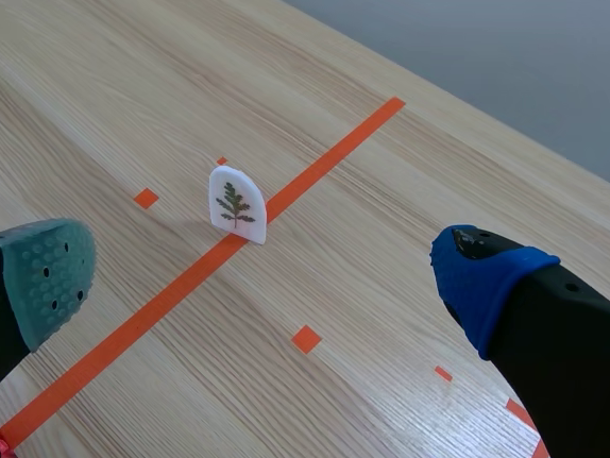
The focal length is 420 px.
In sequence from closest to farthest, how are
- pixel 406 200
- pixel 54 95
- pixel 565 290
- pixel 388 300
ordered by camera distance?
pixel 565 290 → pixel 388 300 → pixel 406 200 → pixel 54 95

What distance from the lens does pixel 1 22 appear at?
1.826ft

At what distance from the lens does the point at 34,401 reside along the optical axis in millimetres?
315

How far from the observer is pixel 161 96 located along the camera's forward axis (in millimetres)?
507

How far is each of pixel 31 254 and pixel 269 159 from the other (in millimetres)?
390

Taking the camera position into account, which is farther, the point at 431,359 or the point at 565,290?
the point at 431,359

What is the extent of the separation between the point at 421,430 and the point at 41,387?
0.991 feet

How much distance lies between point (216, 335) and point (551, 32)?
1033 mm

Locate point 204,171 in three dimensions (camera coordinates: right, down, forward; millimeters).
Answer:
(-109, -62, 450)

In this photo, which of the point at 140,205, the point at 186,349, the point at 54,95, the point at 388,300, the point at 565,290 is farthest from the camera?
the point at 54,95

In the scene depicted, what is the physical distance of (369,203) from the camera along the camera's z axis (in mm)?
450

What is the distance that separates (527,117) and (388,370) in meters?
1.075

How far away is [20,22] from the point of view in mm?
560

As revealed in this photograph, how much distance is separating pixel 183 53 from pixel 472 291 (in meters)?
0.557

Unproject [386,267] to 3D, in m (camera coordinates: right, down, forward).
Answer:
(0.079, 0.037, 0.410)

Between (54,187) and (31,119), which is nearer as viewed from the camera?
(54,187)

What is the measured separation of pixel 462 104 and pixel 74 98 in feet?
1.614

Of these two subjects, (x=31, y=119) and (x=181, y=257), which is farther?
(x=31, y=119)

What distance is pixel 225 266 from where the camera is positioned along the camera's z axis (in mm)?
393

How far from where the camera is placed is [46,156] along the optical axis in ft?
1.451

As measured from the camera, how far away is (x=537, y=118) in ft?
3.836

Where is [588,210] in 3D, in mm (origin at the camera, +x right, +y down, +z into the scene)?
(325, -21, 475)

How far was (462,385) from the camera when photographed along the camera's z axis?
0.355 meters
